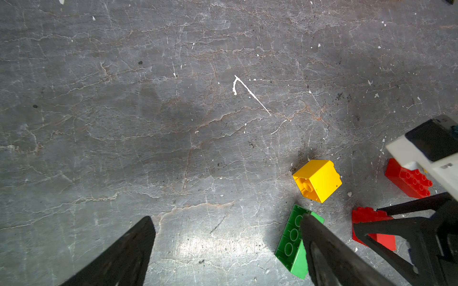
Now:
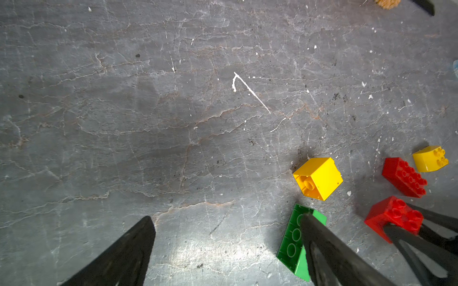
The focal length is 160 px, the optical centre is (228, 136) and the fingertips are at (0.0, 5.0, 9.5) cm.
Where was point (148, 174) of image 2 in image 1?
[152, 176]
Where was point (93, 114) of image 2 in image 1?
[101, 121]
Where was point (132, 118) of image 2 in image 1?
[136, 124]
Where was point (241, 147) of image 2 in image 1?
[241, 150]
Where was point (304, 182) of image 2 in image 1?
[303, 184]
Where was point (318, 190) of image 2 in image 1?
[316, 193]
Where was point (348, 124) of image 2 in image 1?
[351, 124]
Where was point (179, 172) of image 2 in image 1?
[181, 174]
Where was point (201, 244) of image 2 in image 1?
[202, 242]
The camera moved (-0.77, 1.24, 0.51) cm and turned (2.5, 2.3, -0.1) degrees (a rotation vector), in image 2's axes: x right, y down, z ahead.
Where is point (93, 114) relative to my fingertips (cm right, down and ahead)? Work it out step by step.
In image 1: (101, 121)
Lens distortion: small
Corrected for the turn = (101, 121) rotated by (-2.5, -2.3, 0.1) degrees = (91, 127)
Parallax in y = 127 - 114 = 13 px
Pixels from centre = 127 - 136 = -9 px
Depth = (focal length * move down - pixels from centre * move ahead) / parallax = (160 * 1.24 - (-9) * 0.51) / 13 = (198.4 - (-4.59)) / 13 = 202.99 / 13 = 15.6 cm
Right of the camera: about -13.1 cm
Down from the camera: about -2.0 cm
From the fingertips = (right, down, depth) - fingertips = (-13.1, -2.0, 15.6) - (0.0, 5.0, 9.5) = (-13.1, -7.0, 6.1) cm
Between the fingers? no
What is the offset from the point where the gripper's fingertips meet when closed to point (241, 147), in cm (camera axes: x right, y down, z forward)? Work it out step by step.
In image 1: (241, 150)
Lens distortion: small
Corrected for the turn = (241, 150) rotated by (-2.5, -2.3, 0.1) degrees = (235, 157)
Parallax in y = 157 - 147 = 10 px
Pixels from centre = 157 - 136 = 21 px
Depth = (focal length * move down - pixels from centre * move ahead) / parallax = (160 * 1.24 - 21 * 0.51) / 10 = (198.4 - 10.71) / 10 = 187.69 / 10 = 18.8 cm
Right of the camera = (x - centre x) * depth / focal length = (241 - 228) * 18.8 / 160 = 1.5 cm
Down from the camera = (y - centre y) * depth / focal length = (147 - 136) * 18.8 / 160 = 1.3 cm
From the fingertips = (right, down, depth) - fingertips = (1.5, 1.3, 18.8) - (0.0, 5.0, 9.5) = (1.5, -3.7, 9.3) cm
Between the fingers? no
